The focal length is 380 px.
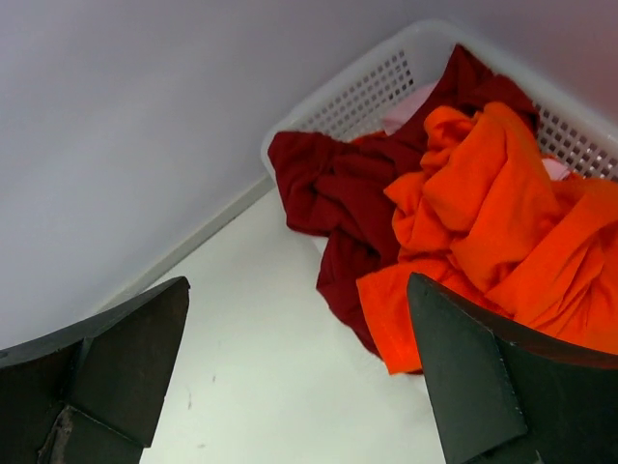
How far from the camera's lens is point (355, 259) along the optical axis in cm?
35.5

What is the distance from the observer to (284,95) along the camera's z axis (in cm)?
50.4

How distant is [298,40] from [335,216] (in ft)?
0.784

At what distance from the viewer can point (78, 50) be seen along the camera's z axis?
351 mm

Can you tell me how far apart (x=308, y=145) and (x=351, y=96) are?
0.089m

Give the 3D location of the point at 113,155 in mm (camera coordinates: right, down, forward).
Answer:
(-231, -93, 443)

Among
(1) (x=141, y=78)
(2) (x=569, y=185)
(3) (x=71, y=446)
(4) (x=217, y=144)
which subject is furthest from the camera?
(4) (x=217, y=144)

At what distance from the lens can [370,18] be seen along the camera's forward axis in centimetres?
48.4

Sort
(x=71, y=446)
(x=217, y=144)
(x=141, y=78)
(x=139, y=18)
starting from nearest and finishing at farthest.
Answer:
(x=71, y=446), (x=139, y=18), (x=141, y=78), (x=217, y=144)

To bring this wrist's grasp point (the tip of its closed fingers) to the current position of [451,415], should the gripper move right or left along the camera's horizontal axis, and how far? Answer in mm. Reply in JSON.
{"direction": "right", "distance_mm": 45}

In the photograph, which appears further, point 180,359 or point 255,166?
point 255,166

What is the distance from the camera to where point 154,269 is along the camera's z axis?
1.959ft

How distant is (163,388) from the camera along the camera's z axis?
12.5 centimetres

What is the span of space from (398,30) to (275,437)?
0.539m

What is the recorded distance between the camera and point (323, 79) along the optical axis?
0.517m

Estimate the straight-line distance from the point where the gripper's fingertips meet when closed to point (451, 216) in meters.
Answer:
0.156

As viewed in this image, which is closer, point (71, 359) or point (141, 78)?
point (71, 359)

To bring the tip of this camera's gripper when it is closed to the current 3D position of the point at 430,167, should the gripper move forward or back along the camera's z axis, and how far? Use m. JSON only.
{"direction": "forward", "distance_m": 0.147}

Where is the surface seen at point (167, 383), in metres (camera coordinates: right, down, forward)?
(-0.049, 0.051, 0.129)

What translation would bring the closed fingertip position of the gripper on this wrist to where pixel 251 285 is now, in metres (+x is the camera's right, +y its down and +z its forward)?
(-0.074, 0.049, 0.364)

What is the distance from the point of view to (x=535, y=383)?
6.6 centimetres

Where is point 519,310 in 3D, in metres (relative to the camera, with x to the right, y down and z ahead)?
(0.140, 0.051, 0.256)

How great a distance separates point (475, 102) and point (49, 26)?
39.8cm

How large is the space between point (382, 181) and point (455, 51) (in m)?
0.181

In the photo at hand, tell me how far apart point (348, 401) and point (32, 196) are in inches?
16.65

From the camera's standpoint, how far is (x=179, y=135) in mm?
469

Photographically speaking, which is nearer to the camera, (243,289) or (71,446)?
(71,446)
